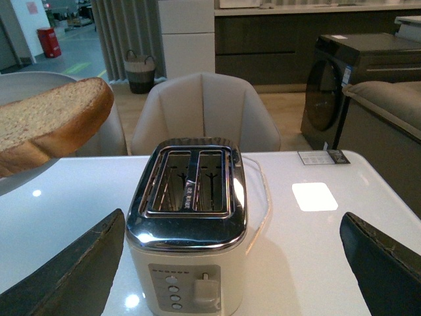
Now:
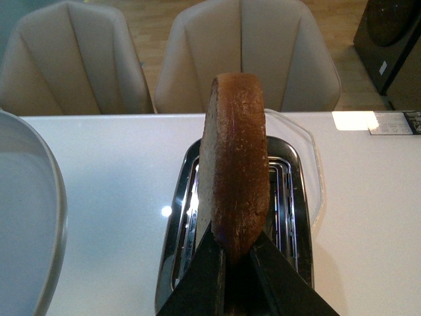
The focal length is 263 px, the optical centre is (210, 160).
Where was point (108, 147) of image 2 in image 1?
[86, 179]
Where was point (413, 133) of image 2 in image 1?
[335, 163]
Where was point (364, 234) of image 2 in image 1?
[304, 228]
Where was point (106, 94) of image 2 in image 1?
[86, 149]
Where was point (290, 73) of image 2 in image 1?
[242, 129]
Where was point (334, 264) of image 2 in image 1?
[281, 251]
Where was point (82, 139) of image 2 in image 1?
[62, 174]
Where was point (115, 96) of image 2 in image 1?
[95, 150]
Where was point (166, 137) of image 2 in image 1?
[138, 171]
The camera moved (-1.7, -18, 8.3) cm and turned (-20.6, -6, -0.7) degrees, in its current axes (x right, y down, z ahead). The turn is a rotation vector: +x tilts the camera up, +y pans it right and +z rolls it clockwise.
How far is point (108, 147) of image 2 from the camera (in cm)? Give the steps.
Same point in image 1: (86, 179)
Lens distortion: small
Corrected for the turn = (86, 179) rotated by (20.6, 6, 0.7) degrees = (115, 82)
Parallax in y = 82 - 147 = -65 px
Pixels from centre = 82 - 160 = -78 px
Depth = (focal length × move down - pixels from centre × move ahead) / parallax = (263 × (-18) - (-78) × 8.3) / (-65) = (-4734 - (-647.4)) / (-65) = -4086.6 / (-65) = 62.9 cm
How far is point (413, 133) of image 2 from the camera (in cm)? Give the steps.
Same point in image 1: (335, 163)
Lens distortion: small
Corrected for the turn = (335, 163) rotated by (20.6, 6, 0.7) degrees = (381, 64)
Parallax in y = 64 - 133 = -69 px
Pixels from centre = 64 - 160 = -96 px
Depth = (focal length × move down - pixels from centre × move ahead) / parallax = (263 × (-18) - (-96) × 8.3) / (-69) = (-4734 - (-796.8)) / (-69) = -3937.2 / (-69) = 57.1 cm
